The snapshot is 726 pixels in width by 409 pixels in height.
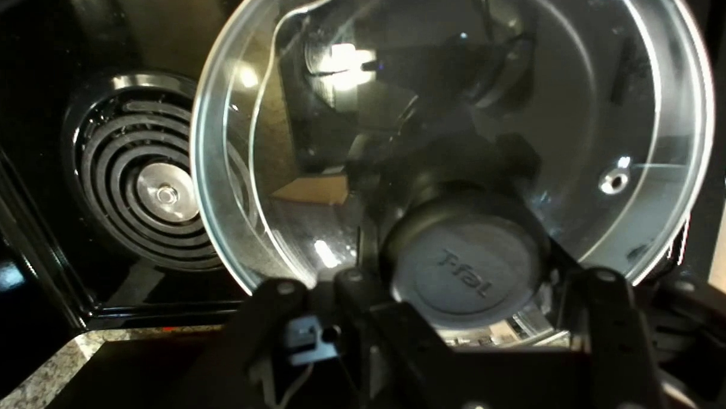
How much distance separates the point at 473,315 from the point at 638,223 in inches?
3.68

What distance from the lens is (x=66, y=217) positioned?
0.399 metres

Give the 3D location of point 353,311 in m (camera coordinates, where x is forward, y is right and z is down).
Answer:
(0.108, -0.002, 0.026)

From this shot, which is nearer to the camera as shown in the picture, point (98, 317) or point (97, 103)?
point (97, 103)

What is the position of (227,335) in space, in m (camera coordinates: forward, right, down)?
(0.100, -0.031, 0.030)

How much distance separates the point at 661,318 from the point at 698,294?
1.1cm

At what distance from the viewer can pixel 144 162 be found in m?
0.356

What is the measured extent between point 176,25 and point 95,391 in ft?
1.230

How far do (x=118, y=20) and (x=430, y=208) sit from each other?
290 mm

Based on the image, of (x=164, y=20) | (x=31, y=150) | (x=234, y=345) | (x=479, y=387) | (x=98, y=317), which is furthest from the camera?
(x=98, y=317)

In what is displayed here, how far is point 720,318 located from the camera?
0.337ft

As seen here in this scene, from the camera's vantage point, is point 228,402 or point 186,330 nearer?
point 228,402

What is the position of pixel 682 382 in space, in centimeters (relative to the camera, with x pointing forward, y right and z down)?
(11.3, 8.4, 4.7)

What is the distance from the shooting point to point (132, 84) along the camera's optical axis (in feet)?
1.082

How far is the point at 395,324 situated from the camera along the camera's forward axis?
96 mm

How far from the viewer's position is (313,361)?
0.387 ft

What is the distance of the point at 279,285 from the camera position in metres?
0.118

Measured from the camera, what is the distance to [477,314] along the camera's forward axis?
14.7cm

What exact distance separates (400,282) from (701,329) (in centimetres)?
8.1

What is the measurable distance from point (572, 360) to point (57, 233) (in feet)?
1.478

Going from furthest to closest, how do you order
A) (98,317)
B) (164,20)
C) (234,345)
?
(98,317)
(164,20)
(234,345)

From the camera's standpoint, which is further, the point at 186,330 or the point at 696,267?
the point at 186,330

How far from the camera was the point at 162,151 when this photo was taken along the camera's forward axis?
344 millimetres
